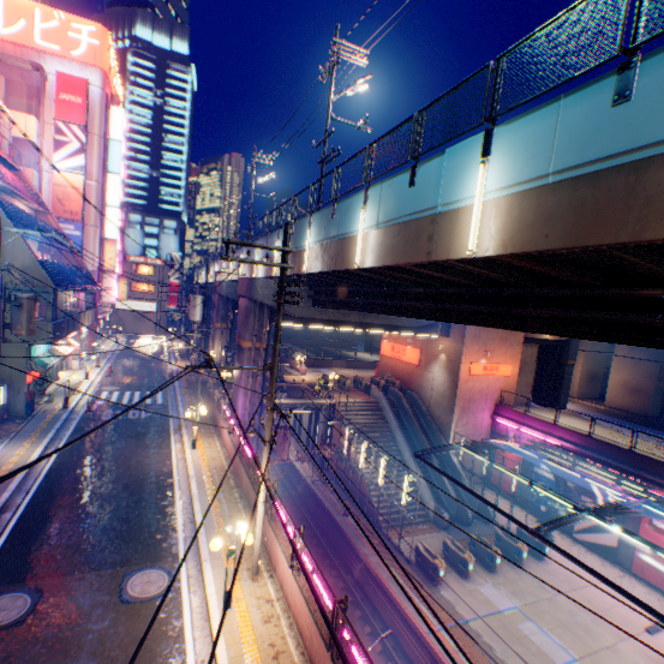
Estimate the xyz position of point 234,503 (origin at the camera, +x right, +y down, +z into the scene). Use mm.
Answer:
(-3804, 6699, 14620)

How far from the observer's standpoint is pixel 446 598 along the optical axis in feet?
63.0

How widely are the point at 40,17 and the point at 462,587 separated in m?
56.9

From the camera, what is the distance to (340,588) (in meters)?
20.6

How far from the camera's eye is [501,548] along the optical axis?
23.6 metres

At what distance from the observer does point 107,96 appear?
39.5 meters

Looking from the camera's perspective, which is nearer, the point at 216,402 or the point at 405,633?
the point at 405,633

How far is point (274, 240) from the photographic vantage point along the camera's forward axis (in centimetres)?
2238

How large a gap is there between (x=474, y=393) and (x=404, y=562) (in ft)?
50.3

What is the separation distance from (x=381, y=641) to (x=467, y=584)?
5921 mm

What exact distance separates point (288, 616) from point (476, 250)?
392 inches

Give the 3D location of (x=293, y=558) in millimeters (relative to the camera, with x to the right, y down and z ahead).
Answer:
(-1004, 5857, 9684)

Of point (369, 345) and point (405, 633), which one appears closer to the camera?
point (405, 633)

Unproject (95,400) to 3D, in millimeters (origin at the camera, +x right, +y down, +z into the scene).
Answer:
(-16411, 4778, 25951)

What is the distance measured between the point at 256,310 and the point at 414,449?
682 inches

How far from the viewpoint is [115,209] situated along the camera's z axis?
41.5 meters

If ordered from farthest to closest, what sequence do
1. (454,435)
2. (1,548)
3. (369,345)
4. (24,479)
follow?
(369,345) > (454,435) > (24,479) > (1,548)

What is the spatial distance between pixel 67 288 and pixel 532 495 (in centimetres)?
3526

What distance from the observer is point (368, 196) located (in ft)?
40.6

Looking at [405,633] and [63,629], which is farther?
[405,633]

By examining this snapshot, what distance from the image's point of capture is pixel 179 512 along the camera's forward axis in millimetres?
13972

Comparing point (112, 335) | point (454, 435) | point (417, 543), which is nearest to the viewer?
point (417, 543)

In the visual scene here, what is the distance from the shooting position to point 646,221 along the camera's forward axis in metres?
5.33
